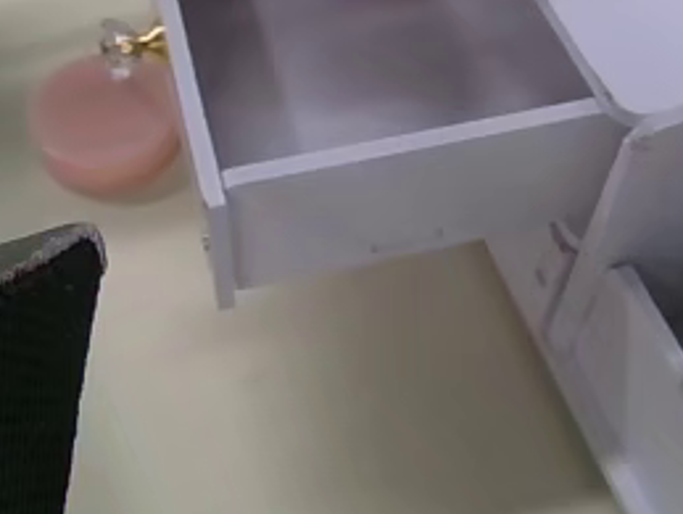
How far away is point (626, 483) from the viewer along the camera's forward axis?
1.000ft

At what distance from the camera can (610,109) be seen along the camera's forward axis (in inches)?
9.55

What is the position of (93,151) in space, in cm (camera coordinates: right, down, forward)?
(-8.7, -3.7, 36.4)

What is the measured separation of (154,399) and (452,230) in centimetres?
11.5

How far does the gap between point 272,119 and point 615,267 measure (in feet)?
0.34

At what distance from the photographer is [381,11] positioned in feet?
1.02

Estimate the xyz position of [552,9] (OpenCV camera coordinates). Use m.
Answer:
(0.054, -0.063, 0.259)

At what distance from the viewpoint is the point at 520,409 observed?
1.092 feet

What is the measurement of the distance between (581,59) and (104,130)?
18.6 centimetres

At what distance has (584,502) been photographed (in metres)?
0.32

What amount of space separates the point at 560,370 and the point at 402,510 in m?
0.06

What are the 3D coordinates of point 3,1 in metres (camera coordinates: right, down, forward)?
(-0.135, -0.103, 0.410)

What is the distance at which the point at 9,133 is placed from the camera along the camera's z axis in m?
0.38

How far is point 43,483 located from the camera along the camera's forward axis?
0.09 metres

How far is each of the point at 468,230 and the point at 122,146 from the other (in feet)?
0.49

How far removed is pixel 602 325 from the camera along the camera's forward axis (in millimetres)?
295

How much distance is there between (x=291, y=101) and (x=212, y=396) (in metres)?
0.10

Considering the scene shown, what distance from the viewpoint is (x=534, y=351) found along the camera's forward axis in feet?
1.13
